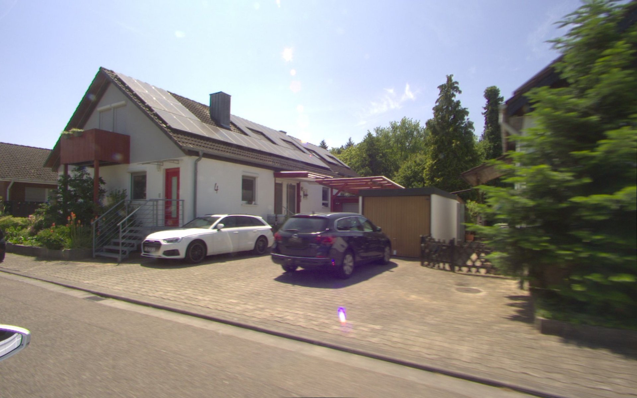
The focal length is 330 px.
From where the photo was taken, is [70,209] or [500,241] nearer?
[500,241]

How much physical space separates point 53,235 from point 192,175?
182 inches

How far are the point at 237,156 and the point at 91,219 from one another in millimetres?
5735

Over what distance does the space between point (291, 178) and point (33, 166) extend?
65.7 feet

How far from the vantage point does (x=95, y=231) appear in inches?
468

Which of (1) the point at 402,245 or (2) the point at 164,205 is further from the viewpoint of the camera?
(2) the point at 164,205

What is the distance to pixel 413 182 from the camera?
3798cm

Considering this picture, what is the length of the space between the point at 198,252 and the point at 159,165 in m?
4.87

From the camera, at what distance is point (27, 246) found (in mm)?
11749

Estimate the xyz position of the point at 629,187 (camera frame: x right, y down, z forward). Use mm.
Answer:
(3916, -215, 4110)

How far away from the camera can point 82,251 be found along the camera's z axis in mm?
10516

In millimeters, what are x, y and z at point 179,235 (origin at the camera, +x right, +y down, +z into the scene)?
(-3942, 827, 9231)

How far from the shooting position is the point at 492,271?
336 inches

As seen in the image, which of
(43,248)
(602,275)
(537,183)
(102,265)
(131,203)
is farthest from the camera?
(131,203)

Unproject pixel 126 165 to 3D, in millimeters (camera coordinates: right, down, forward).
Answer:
(-8211, -1606, 13877)

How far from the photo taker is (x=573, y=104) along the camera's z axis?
15.4 ft

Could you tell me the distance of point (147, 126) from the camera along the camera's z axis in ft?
43.0

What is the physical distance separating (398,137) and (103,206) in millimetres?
73902

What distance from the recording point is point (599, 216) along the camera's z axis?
13.1 feet

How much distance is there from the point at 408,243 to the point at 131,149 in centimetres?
1181

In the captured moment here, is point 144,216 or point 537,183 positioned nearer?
point 537,183

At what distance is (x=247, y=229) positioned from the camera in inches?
443

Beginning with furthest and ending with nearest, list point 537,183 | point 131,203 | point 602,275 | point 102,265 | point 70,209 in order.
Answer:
point 131,203, point 70,209, point 102,265, point 537,183, point 602,275
